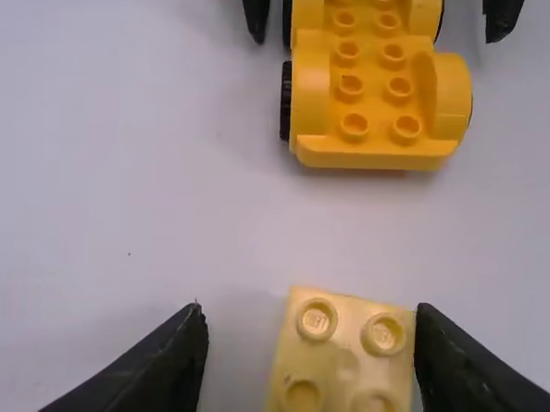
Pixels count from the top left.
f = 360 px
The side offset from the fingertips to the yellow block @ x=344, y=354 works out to 0.9 centimeters to the right.
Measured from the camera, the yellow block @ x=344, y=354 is 8.0 centimeters away.
